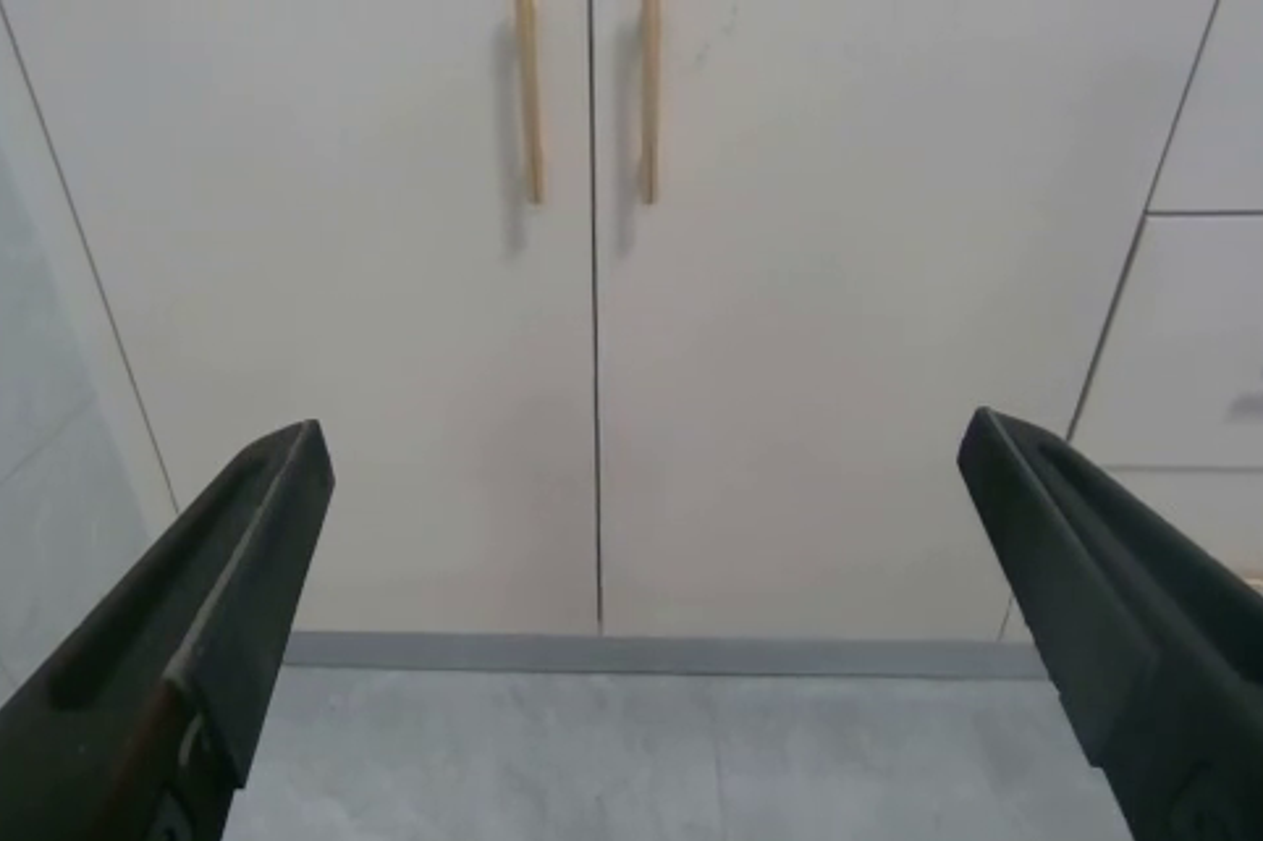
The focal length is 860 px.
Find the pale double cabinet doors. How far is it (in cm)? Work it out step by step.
Position in the image: (852, 313)
Edges: (116, 319), (1101, 319)
Apparent size = 1101 - 116 = 985 px
Physical size: about 80.0 cm
Distance from the camera = focal length * physical size / apparent size = 860 * 80.0 / 985 = 69.8 cm
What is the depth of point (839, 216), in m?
0.639
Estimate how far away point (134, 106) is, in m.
0.601
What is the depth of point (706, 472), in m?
0.782
